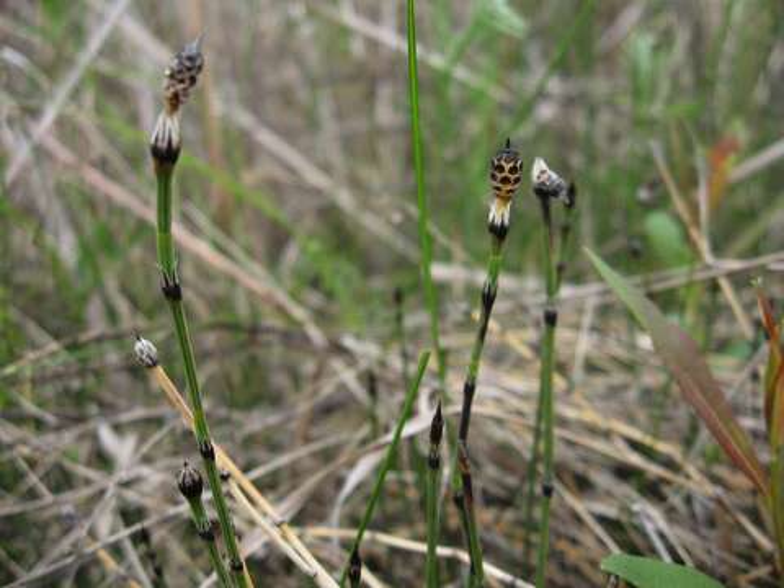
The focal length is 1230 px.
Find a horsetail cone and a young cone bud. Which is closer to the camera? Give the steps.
Horsetail cone: at (175, 100), depth ≈ 15.7 cm
Young cone bud: at (503, 188), depth ≈ 17.9 cm
Compare the depths: 15.7 < 17.9
Answer: horsetail cone
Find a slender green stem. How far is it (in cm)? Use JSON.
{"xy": [481, 335], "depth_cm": 19.6}
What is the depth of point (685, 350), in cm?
22.5
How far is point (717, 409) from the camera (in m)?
0.226
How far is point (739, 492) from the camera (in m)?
0.289
